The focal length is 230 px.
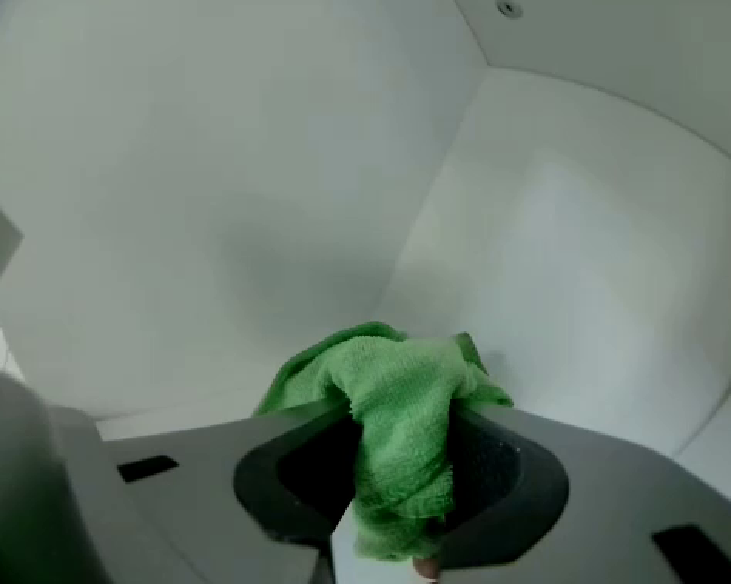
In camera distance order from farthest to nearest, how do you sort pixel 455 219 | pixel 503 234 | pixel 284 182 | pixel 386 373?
pixel 455 219 → pixel 503 234 → pixel 284 182 → pixel 386 373

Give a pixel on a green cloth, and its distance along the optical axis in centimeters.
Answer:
(400, 413), 7.5 centimeters

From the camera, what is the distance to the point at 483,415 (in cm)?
6.5

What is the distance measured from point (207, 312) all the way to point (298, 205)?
0.260 feet

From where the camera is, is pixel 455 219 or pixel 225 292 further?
pixel 455 219

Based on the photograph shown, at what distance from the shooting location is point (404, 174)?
0.470ft

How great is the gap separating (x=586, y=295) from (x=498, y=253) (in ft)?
0.206

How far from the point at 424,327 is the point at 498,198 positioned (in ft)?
0.372

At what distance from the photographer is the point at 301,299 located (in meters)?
0.156

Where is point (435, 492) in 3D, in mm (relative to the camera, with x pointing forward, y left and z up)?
(69, -23, -76)

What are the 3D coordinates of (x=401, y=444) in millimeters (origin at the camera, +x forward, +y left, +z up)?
(72, -11, -53)

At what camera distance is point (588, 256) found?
0.323 ft

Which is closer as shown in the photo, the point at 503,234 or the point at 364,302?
the point at 503,234

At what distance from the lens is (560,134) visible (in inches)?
3.88

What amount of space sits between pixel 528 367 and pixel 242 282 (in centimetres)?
18.6

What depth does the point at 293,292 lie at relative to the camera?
15.0cm

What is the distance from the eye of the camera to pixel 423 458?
69 millimetres

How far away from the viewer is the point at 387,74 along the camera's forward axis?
0.322 feet
